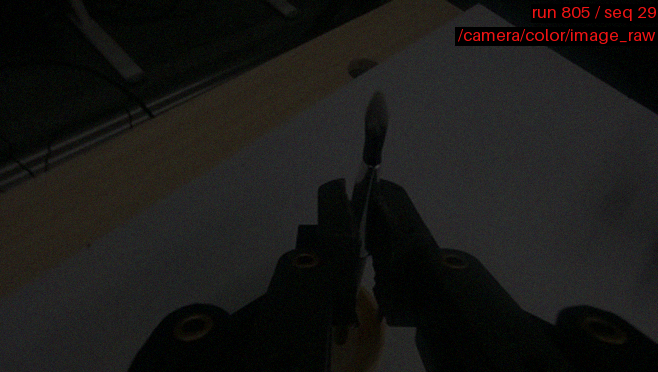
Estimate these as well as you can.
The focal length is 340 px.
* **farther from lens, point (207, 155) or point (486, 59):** Point (486, 59).
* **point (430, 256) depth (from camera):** 3 inches.
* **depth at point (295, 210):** 11 inches.
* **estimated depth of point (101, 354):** 9 inches.
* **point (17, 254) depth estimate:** 10 inches.
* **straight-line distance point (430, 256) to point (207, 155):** 12 inches.
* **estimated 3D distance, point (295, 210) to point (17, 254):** 9 inches.
